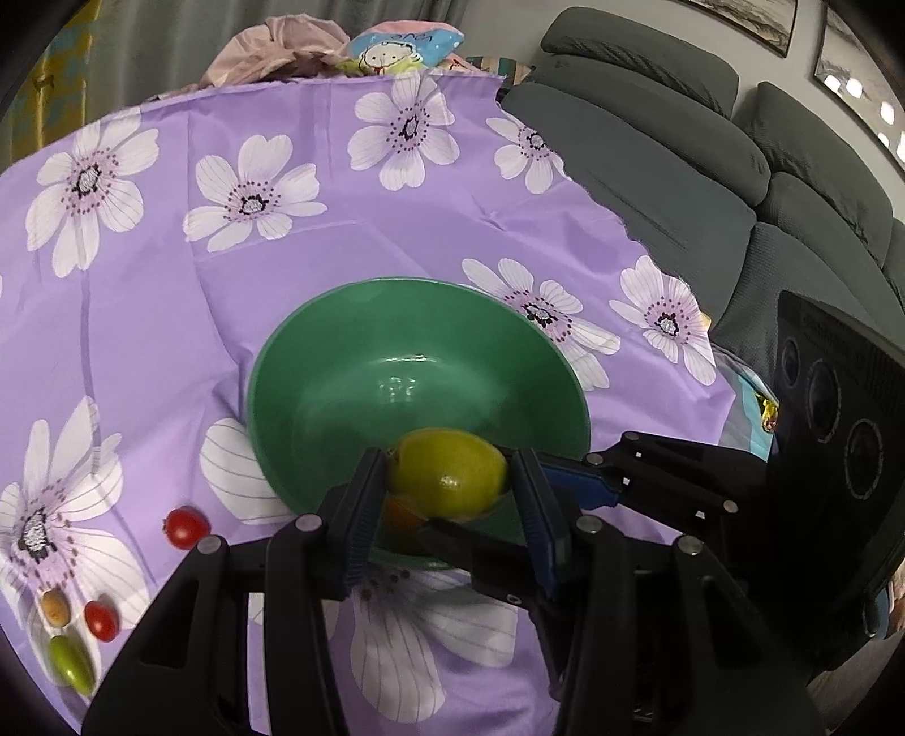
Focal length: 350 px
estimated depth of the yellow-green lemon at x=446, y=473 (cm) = 11
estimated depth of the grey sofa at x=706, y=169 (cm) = 54
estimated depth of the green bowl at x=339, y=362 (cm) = 26
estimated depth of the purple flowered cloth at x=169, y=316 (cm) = 26
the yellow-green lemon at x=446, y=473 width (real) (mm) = 40
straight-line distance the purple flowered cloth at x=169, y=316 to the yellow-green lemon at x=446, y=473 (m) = 0.34
